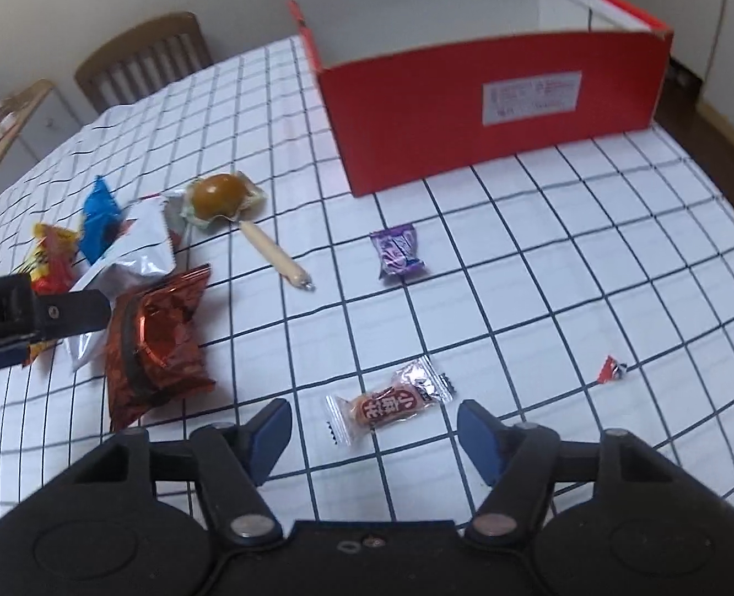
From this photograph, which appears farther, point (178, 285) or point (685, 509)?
point (178, 285)

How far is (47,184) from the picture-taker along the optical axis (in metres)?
0.467

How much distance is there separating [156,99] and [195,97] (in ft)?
0.310

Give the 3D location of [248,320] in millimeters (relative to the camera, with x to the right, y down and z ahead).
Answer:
(-77, 14, 258)

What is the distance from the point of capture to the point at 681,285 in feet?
0.683

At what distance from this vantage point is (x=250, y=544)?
5.1 cm

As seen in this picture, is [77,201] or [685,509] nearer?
[685,509]

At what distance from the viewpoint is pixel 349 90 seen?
0.219m

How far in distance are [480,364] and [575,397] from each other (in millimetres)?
56

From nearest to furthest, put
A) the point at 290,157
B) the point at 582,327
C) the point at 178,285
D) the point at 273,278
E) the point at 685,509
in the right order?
the point at 685,509 → the point at 582,327 → the point at 178,285 → the point at 273,278 → the point at 290,157

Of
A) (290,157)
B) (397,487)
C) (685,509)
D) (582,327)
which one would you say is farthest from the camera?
(290,157)

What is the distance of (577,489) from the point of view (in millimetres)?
161

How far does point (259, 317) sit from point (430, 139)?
164 millimetres

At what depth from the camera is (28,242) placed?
0.396 meters

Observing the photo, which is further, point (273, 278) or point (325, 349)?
point (273, 278)

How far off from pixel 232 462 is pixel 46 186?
2.096 feet

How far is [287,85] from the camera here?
421 millimetres

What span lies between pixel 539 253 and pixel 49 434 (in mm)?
387

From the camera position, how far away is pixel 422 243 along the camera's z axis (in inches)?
10.37

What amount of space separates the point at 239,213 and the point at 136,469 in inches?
10.49

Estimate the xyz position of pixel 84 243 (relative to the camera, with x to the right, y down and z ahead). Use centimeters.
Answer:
(-25.2, -5.1, 30.1)

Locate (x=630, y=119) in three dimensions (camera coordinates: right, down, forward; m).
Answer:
(0.223, -0.155, 0.273)

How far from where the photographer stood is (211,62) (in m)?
0.926
